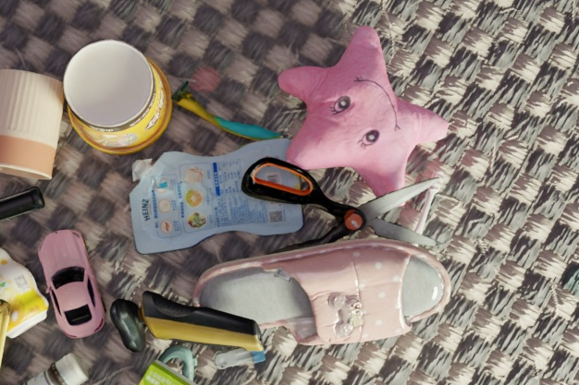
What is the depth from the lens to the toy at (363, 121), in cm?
92.3
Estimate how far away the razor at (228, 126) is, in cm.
95.2
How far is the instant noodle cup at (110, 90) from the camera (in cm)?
91.4
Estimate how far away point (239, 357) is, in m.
0.92
